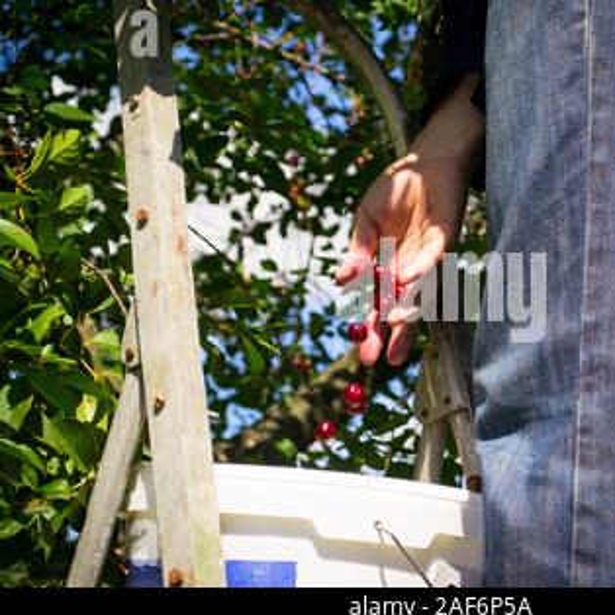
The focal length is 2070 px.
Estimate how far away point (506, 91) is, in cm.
159.3
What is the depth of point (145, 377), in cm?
162.5
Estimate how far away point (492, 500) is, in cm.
151.6
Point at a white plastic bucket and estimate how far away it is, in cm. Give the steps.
Pixel: (328, 531)
Opposite edges: (128, 520), (480, 535)
Size in the image = √((480 - 128)² + (535 - 520)²) = 352 px
Actual size ≈ 27.0 cm
Distance = focal length · actual size / size in the image = 2070 · 27.0 / 352 = 158.8 cm
